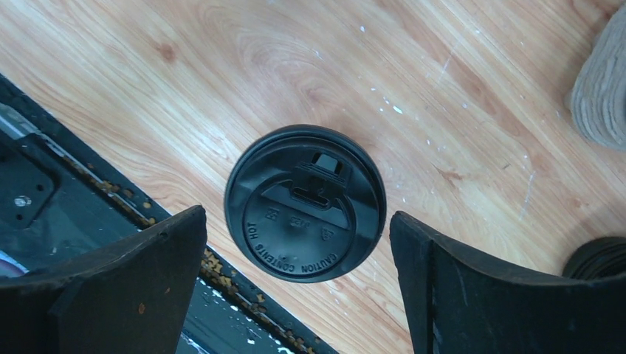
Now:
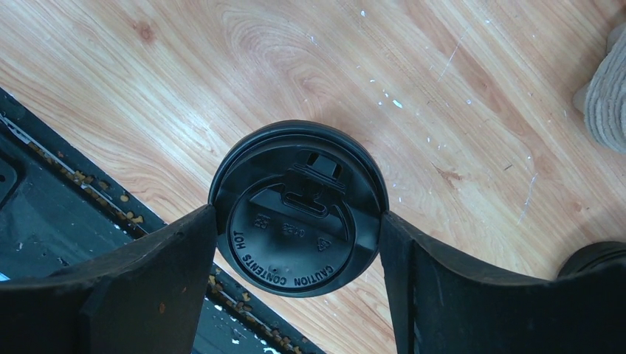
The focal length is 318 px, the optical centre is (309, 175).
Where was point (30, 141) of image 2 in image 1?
[64, 154]
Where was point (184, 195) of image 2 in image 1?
[202, 199]
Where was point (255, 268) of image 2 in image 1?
[267, 256]
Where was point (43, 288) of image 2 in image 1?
on the gripper
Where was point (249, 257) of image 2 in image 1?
[261, 247]
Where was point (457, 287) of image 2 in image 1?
on the gripper
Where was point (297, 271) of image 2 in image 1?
[304, 258]
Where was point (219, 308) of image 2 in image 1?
[235, 309]
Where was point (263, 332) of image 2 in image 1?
[278, 333]
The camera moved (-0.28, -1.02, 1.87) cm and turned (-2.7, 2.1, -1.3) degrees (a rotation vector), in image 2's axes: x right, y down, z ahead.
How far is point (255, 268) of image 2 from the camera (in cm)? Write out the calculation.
Match in image 1: (267, 256)
Lens distortion: small
Without the rotation = (267, 256) rotated by (2.7, -2.1, 1.3) degrees = (254, 240)
Shift in y = 240 - 268 = -28 px
Pixels from centre = 240 - 175 = 65 px
Depth = (focal length * move down - pixels from centre * move ahead) / shift = (318 * (-1.02) - 65 * 1.87) / (-28) = (-324.36 - 121.55) / (-28) = -445.91 / (-28) = 15.9 cm
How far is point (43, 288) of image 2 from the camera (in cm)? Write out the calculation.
Match in image 1: it moves with the camera, so can't triangulate
Depth: about 5.3 cm
